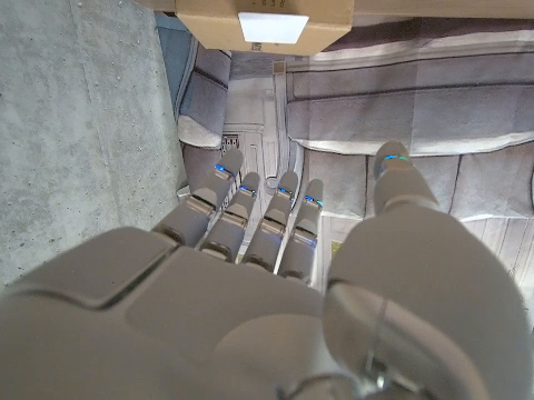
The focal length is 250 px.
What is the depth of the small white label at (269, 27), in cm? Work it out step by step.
Physical size ~ 5.4 cm
Endpoints: (242, 26), (302, 29)
Size in pixels = sqrt((302 - 242)**2 + (29 - 26)**2) = 60 px
Depth = focal length * physical size / size in pixels = 250 * 5.4 / 60 = 22.5 cm
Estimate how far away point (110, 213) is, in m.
0.455
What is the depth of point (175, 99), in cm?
54.8
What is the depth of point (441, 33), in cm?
47.1
